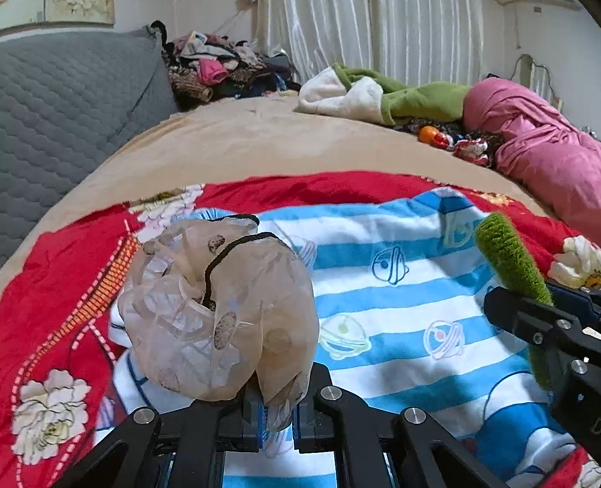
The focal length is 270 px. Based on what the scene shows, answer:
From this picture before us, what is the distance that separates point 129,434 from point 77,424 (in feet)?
0.486

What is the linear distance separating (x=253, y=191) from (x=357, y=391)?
254 mm

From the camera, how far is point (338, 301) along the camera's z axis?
0.681 feet

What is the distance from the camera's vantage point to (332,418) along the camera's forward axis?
6.8 centimetres

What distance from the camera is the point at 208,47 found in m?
1.295

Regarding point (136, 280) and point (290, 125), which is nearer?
point (136, 280)

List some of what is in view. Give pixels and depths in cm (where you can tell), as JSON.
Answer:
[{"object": "red floral blanket", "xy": [47, 321]}, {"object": "green-and-white fleece garment", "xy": [376, 93], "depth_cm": 71.8}, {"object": "rolled pink quilt", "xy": [558, 160]}, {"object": "thin black cord", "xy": [209, 282]}]

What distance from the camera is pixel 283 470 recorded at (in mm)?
110

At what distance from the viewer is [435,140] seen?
23.27 inches

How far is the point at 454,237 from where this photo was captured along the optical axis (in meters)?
0.216

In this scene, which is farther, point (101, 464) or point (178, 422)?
point (178, 422)

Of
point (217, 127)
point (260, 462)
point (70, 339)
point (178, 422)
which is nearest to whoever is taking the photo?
point (178, 422)

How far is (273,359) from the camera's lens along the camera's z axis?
0.068 meters

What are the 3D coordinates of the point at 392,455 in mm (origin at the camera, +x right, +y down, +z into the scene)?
(29, 60, 57)

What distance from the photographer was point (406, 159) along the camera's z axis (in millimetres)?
492

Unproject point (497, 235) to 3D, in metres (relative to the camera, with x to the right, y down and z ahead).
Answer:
(0.089, -0.006, 0.098)

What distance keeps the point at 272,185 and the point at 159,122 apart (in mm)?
1081

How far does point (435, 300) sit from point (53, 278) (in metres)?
0.409
